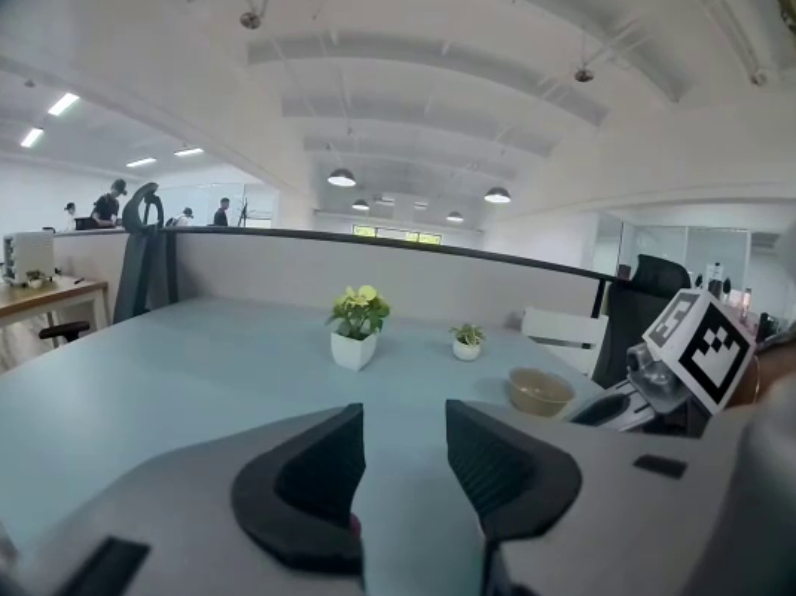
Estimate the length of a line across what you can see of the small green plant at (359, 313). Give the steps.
Physical size ≈ 9.8 cm
Edges: (340, 333), (379, 294)
Apparent size = sqrt((379 - 340)^2 + (333 - 294)^2) = 55 px
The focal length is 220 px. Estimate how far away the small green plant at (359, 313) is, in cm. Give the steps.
Distance = focal length * physical size / apparent size = 220 * 9.8 / 55 = 39.2 cm
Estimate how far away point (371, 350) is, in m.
0.42
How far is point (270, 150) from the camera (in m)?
3.49
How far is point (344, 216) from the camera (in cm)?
556.2
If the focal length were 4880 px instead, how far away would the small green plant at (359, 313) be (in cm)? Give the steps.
Distance = focal length * physical size / apparent size = 4880 * 9.8 / 55 = 869.5 cm
